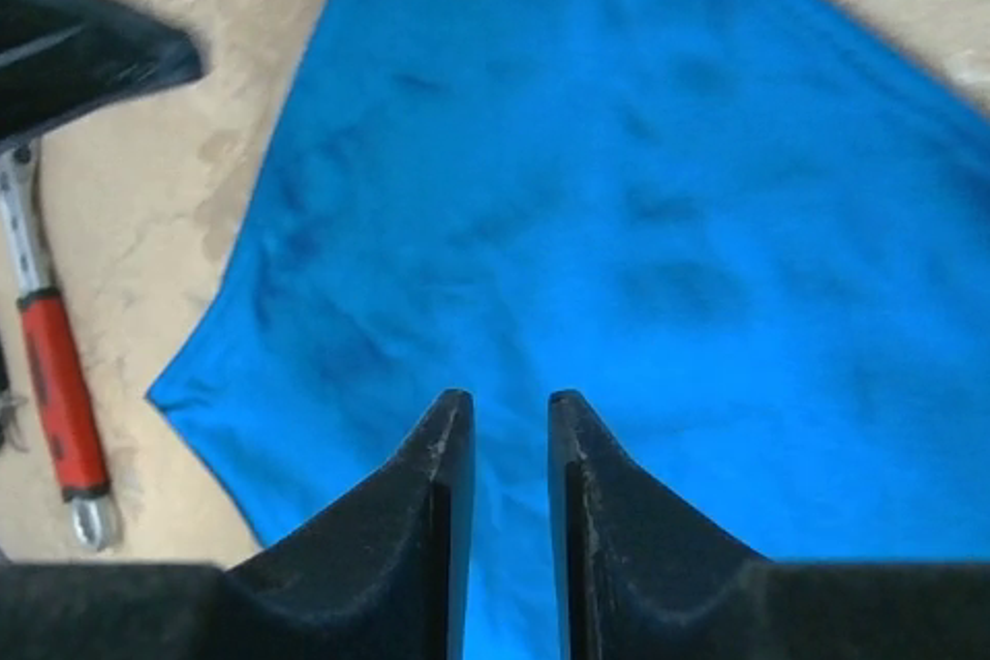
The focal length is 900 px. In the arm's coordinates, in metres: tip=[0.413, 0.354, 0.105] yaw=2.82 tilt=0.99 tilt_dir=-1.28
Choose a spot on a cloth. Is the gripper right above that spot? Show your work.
Cloth: pixel (627, 191)
Spot straight below the gripper: (745, 342)
Gap right in the picture ≈ -0.033 m
Gap up in the picture ≈ 0.034 m
Picture right, in the arm's axes = (cos(yaw), sin(yaw)) = (cos(2.82), sin(2.82)) = (-0.949, 0.316)
Picture up, in the arm's axes = (-sin(yaw), cos(yaw)) = (-0.316, -0.949)
Move = gap right × picture right + gap up × picture up = -0.033 × (-0.949, 0.316) + 0.034 × (-0.316, -0.949) = (0.021, -0.043) m
Goal = tip + move = (0.413, 0.354) + (0.021, -0.043) = (0.434, 0.311) m
Length of the move = √(0.021² + (-0.043)²) = 0.048 m
Lined up (within 0.02 m)? 0.048 ≥ 0.02, so no
